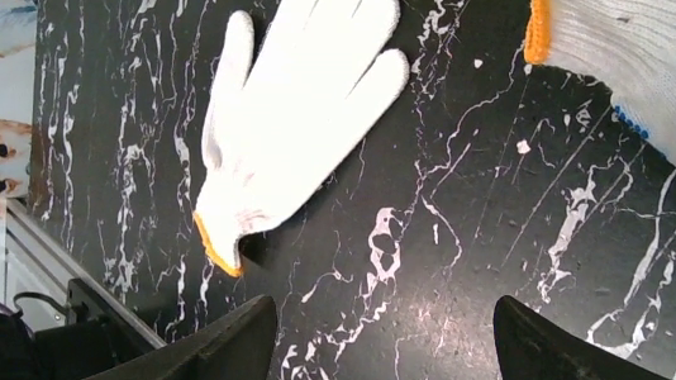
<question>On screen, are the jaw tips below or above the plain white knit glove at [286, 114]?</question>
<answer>The jaw tips appear below the plain white knit glove at [286, 114] in the picture.</answer>
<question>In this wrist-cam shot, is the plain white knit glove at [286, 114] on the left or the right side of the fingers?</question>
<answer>Left, that's it.</answer>
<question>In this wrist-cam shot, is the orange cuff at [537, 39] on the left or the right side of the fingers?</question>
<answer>Right, that's it.</answer>
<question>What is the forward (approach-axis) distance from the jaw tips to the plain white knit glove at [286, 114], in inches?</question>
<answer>That'd be 7.4 in.</answer>
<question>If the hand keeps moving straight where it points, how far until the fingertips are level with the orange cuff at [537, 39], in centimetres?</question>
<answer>9.8 cm.</answer>
